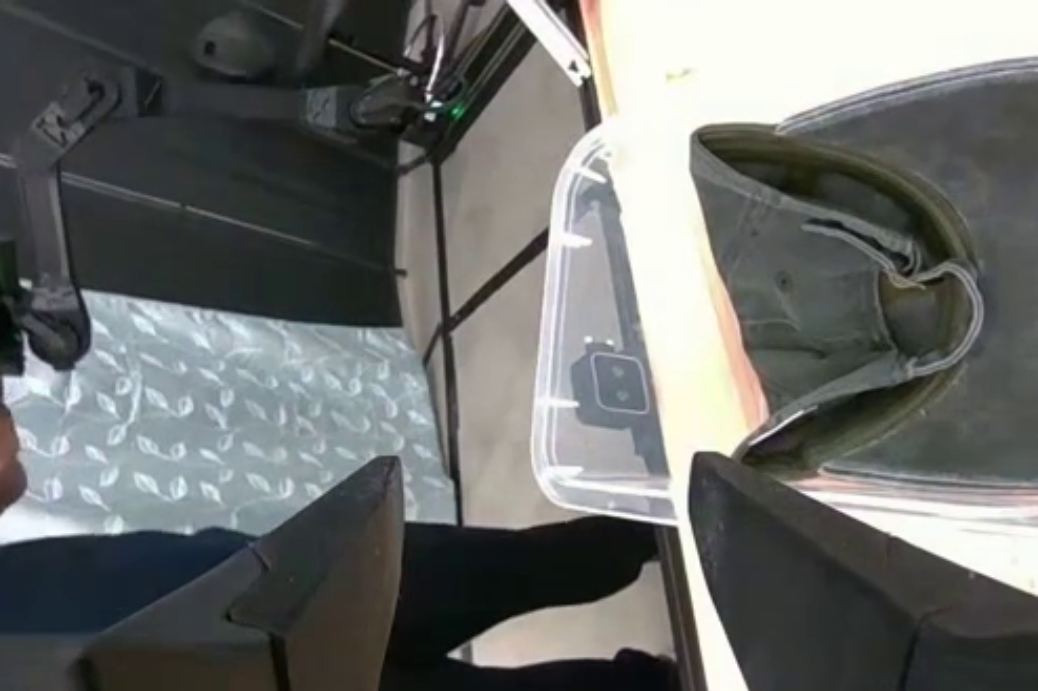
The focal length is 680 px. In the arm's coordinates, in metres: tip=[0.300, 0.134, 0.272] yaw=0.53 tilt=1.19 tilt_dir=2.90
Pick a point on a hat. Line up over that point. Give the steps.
Hat: pixel (919, 274)
Where the gripper would land: right of the picture
Offset right in the picture ≈ -0.042 m
Offset up in the picture ≈ 0.115 m
Picture right, in the arm's axes = (cos(yaw), sin(yaw)) = (cos(0.53), sin(0.53)) = (0.863, 0.506)
Picture up, in the arm's axes = (-sin(yaw), cos(yaw)) = (-0.506, 0.863)
Move = offset right × picture right + offset up × picture up = -0.042 × (0.863, 0.506) + 0.115 × (-0.506, 0.863) = (-0.094, 0.078) m
New position = tip + move = (0.300, 0.134) + (-0.094, 0.078) = (0.206, 0.212) m
Distance to move = √((-0.094)² + 0.078²) = 0.122 m
Lined up before the move (within 0.02 m)? 0.122 ≥ 0.02, so no
